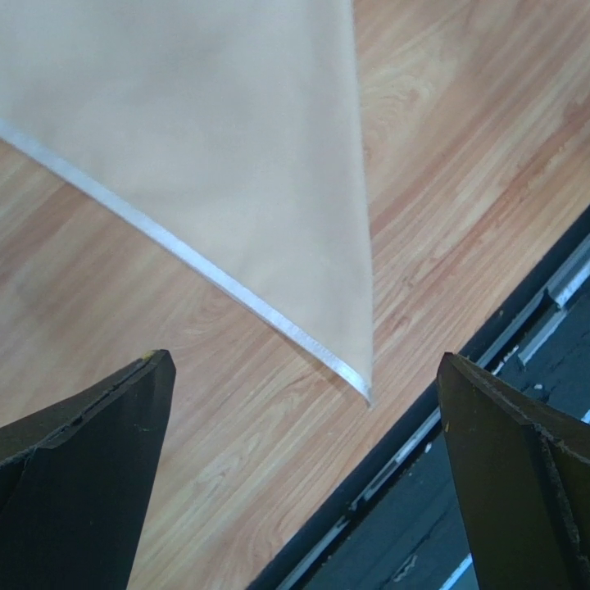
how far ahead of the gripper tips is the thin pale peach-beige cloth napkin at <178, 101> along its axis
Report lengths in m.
approx. 0.183 meters

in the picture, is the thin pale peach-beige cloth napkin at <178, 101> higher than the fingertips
yes

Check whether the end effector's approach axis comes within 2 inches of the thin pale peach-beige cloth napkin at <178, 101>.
no

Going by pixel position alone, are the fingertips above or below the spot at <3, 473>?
above

